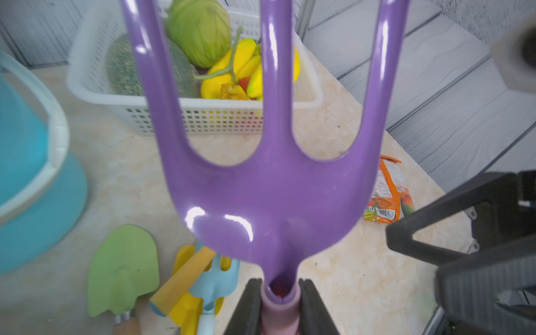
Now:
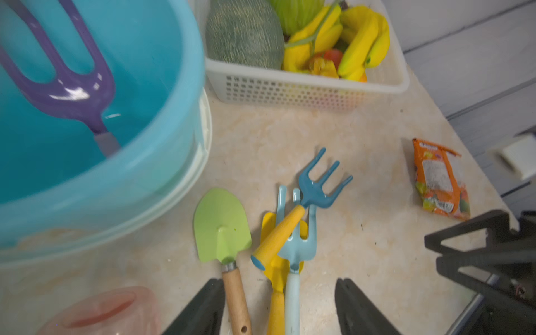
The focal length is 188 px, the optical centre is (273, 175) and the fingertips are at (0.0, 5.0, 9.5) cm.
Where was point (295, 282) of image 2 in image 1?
[208, 325]
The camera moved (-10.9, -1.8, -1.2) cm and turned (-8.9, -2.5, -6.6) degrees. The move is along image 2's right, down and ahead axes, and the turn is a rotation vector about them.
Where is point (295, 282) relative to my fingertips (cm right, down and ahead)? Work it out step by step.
Same point in image 1: (208, 325)
Lens distortion: small
Corrected for the turn = (208, 325) rotated by (8.9, 2.5, 6.6) degrees = (210, 274)
Parallax in x = 210 − 295 = -85 px
Pixels from centre = 210 − 273 = -63 px
Depth = (focal length × move right − pixels from centre × move ahead) / parallax = (188 × (-10.9) − (-63) × (-1.2)) / (-85) = (-2049.2 − 75.6) / (-85) = -2124.8 / (-85) = 25.0 cm
Right of the camera ≈ 3.0 cm
Down from the camera ≈ 13.2 cm
Offset = (right, down, depth) − fingertips = (3.0, 13.2, 25.0) − (0.0, 5.0, 9.5) = (3.0, 8.2, 15.5) cm
Between the fingers? no
